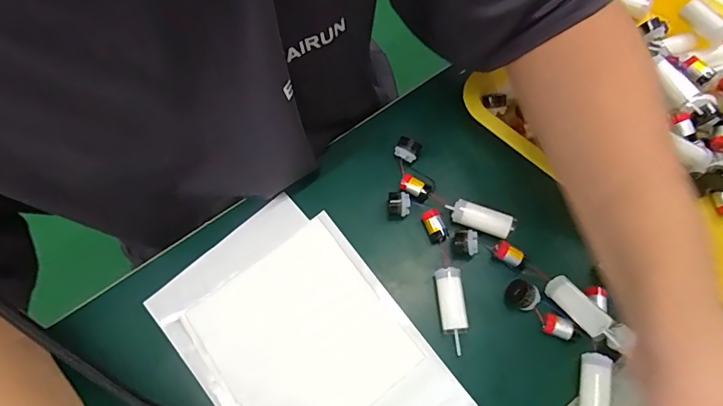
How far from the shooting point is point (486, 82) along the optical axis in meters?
0.404

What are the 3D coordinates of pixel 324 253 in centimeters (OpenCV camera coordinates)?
(-3.3, 4.5, 38.1)

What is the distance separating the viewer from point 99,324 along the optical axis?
34.4 centimetres

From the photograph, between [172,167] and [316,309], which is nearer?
[172,167]

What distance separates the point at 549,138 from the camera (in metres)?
0.327

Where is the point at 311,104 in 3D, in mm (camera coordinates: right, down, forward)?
(-41, -81, 354)

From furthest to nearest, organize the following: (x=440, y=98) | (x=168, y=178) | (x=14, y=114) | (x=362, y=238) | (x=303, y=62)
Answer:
(x=440, y=98)
(x=362, y=238)
(x=168, y=178)
(x=303, y=62)
(x=14, y=114)

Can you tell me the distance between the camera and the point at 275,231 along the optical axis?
38.9 cm

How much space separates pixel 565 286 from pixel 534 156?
11.0 cm

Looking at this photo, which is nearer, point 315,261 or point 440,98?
point 315,261

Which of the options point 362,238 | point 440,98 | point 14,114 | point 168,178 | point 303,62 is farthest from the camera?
point 440,98

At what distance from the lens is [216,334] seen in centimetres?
35.7

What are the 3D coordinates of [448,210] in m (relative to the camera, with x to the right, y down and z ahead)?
(0.076, 0.007, 0.380)

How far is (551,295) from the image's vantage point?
1.149 ft

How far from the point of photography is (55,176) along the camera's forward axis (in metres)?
0.292

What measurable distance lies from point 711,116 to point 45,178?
53.3 cm

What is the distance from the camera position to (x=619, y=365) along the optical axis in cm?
33.9

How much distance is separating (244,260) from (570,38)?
1.024 ft

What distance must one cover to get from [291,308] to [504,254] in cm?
18.5

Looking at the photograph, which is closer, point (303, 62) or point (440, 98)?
point (303, 62)

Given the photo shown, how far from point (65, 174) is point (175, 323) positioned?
14.2 centimetres

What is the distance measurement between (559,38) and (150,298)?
382 millimetres

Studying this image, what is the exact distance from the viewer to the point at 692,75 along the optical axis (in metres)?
0.396
